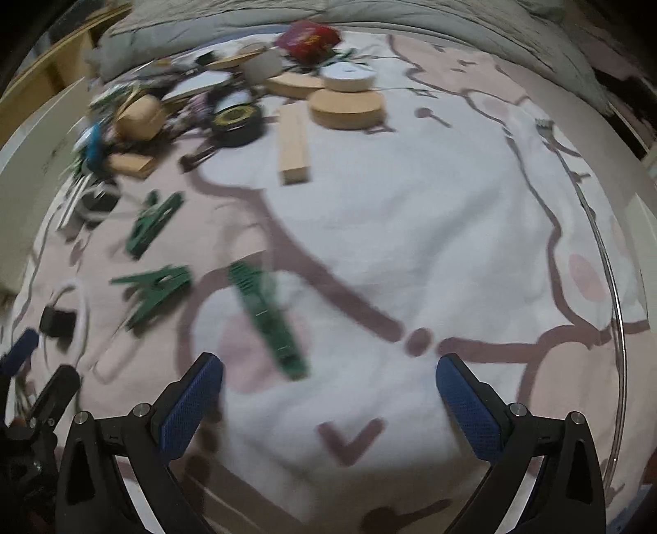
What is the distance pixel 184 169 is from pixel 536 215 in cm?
27.0

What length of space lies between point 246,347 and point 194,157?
5.70 inches

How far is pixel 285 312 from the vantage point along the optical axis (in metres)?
0.117

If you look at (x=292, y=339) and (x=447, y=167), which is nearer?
(x=292, y=339)

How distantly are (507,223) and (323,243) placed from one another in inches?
4.91

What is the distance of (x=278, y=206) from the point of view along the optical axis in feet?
0.458

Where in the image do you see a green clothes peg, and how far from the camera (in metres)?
(269,318), 0.109 metres

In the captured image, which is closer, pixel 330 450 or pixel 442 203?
pixel 330 450

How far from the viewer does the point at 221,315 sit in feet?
0.378

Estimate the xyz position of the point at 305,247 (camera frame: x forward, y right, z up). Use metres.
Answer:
(0.129, -0.013, 0.018)

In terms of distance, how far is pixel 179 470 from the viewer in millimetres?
81

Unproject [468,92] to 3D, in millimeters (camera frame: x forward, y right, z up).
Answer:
(219, 177, 243)

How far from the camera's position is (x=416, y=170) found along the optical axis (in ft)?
0.497

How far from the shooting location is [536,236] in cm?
13.5

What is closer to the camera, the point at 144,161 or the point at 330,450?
the point at 330,450

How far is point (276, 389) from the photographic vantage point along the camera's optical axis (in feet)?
0.336

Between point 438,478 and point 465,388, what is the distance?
52mm

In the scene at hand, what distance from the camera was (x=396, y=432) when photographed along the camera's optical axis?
0.095 metres
